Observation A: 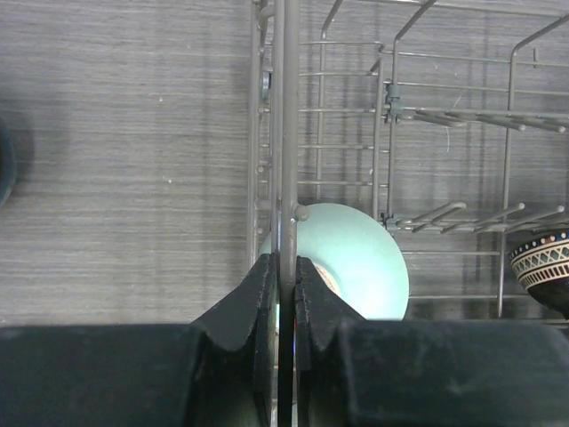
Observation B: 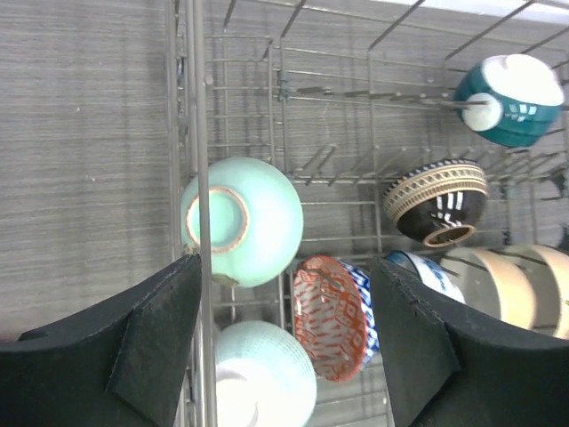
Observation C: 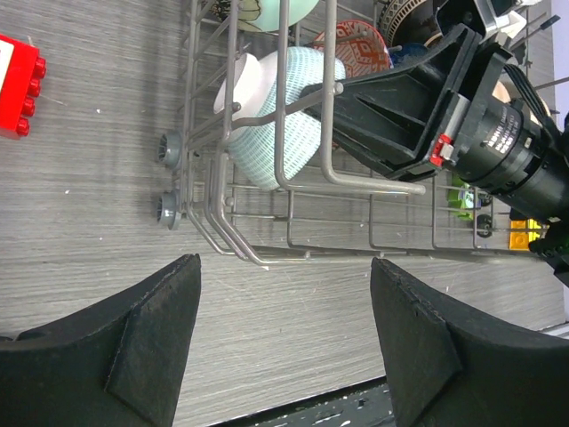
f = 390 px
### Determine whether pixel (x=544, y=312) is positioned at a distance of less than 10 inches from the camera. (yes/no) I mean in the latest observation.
no

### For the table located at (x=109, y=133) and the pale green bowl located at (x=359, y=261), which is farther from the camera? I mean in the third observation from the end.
The table is farther.

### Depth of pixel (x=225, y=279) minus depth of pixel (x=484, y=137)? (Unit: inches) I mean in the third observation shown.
Something like 5.4 inches.

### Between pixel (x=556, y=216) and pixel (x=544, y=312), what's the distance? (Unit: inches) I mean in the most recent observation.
That's roughly 21.2 inches.

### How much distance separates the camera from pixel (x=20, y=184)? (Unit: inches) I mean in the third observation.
It's about 11.6 inches away.

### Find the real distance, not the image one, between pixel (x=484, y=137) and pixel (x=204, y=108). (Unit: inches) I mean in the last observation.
It's about 9.8 inches.

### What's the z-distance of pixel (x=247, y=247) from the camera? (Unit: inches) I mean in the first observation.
About 13.6 inches.

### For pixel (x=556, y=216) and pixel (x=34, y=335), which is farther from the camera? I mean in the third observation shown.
Pixel (x=556, y=216) is farther.

